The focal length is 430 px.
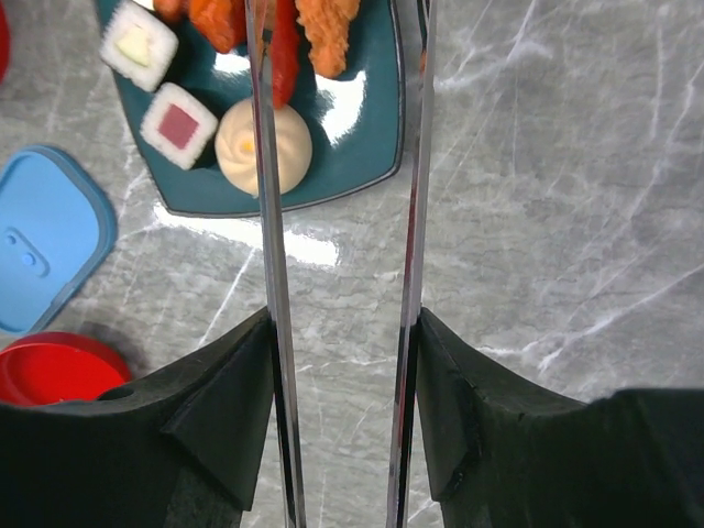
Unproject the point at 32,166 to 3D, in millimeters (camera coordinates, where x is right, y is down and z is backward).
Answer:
(-256, -74, -335)

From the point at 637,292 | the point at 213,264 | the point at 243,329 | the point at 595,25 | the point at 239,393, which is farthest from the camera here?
the point at 213,264

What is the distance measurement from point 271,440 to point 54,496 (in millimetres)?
354

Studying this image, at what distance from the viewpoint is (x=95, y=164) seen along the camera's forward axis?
32.8 centimetres

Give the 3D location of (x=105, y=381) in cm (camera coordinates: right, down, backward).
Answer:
(-22.7, 10.6, -38.2)

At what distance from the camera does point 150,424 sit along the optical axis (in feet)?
0.199

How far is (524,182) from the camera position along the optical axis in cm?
26.2

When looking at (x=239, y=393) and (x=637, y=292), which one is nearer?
(x=239, y=393)

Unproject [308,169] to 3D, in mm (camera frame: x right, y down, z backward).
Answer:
(-32, -57, -270)

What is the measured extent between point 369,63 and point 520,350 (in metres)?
0.209

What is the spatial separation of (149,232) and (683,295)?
1.221 ft

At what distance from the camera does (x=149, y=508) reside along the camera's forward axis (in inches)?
2.56

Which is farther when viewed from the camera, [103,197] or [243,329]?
[103,197]

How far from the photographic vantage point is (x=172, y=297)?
0.350m

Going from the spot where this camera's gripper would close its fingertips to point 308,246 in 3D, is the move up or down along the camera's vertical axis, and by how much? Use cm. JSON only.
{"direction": "up", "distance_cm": 2.9}

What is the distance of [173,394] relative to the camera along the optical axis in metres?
0.075

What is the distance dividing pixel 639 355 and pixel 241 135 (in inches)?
11.19

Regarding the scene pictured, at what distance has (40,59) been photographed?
312 millimetres

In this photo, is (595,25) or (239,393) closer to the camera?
(239,393)

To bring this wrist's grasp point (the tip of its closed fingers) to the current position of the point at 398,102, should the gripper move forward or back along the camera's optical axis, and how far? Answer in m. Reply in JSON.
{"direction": "forward", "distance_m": 0.096}

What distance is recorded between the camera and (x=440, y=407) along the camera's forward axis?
0.094m

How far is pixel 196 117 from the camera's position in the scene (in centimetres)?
26.0

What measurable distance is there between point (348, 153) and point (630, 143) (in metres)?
0.162

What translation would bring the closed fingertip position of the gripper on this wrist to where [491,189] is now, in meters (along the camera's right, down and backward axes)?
(0.087, -0.063, -0.119)

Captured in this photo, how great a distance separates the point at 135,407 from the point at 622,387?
1.024 ft

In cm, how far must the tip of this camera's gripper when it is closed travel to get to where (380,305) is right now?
16.2

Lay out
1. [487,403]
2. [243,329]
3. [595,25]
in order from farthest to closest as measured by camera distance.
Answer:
[595,25] > [243,329] > [487,403]
